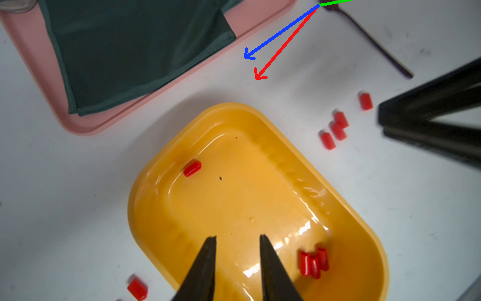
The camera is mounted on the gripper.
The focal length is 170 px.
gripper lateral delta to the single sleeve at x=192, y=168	Left: 2 in
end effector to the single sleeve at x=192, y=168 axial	5 in
